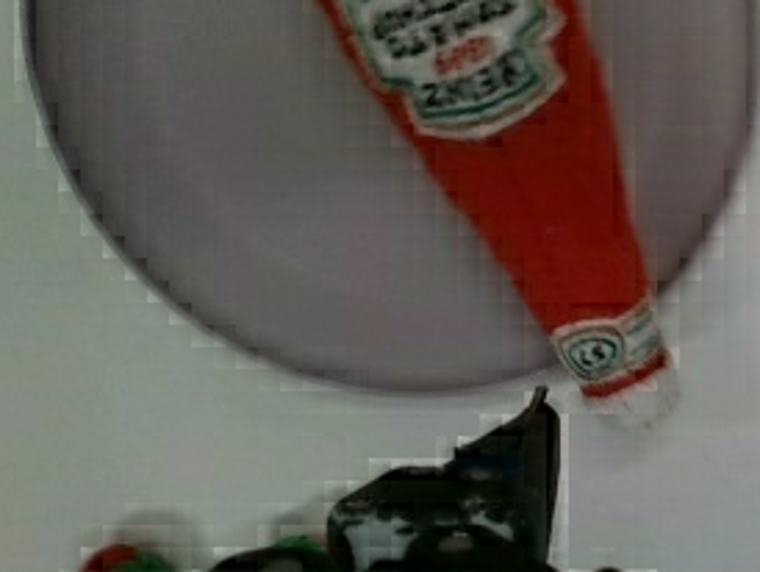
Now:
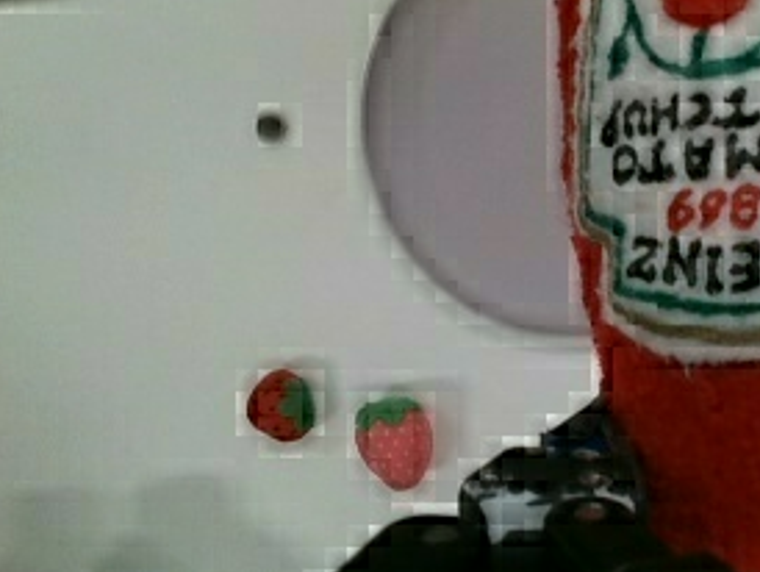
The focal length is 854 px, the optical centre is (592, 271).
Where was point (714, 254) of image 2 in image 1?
moved
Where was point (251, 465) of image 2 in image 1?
out of view
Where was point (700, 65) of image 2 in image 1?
moved
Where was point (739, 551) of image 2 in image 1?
moved
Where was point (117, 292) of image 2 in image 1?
out of view
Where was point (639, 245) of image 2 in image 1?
moved
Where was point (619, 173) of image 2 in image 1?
moved
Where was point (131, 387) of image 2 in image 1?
out of view
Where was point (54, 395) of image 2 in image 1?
out of view
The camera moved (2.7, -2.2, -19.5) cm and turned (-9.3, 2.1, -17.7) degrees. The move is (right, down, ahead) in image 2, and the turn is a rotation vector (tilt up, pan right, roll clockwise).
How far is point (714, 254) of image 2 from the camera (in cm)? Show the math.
In image 1: it moved, so can't triangulate
Depth ≈ 13.6 cm
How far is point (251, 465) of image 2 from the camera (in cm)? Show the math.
In image 1: out of view, so can't triangulate
Depth ≈ 48.2 cm
